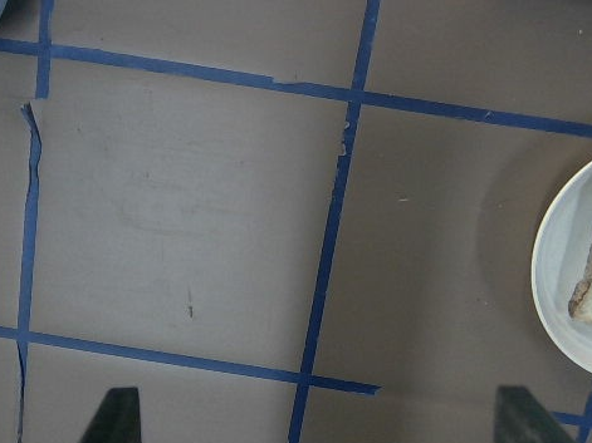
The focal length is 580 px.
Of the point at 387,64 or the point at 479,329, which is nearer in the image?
the point at 387,64

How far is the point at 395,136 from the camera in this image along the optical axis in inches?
17.85

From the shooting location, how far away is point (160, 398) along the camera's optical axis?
0.51 meters

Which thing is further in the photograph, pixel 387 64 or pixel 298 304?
pixel 298 304

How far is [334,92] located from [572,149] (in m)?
0.19

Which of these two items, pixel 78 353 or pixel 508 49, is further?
pixel 78 353

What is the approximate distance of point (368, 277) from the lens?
48.1cm

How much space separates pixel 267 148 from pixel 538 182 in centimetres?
21.3

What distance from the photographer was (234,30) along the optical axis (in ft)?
1.42

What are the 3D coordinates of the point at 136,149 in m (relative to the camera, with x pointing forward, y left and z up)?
(0.454, 0.126, 0.057)

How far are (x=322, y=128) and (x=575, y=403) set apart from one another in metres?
0.32

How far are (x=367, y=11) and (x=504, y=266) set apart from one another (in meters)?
0.23

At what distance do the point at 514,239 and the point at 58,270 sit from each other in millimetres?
371

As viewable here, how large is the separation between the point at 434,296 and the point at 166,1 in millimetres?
314

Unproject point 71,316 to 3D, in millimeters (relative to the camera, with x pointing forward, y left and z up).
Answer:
(487, 189, -81)

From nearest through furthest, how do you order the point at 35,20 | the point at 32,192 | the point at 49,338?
the point at 35,20 → the point at 32,192 → the point at 49,338

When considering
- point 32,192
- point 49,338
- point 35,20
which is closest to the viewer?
point 35,20

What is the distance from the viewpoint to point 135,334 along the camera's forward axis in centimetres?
49.1

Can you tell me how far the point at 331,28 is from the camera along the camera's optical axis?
1.422 feet

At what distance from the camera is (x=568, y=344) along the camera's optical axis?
0.47 metres

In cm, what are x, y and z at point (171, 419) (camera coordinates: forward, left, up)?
(51.0, 10.8, -17.2)

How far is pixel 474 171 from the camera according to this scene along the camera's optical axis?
46.1 centimetres

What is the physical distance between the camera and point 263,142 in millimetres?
453
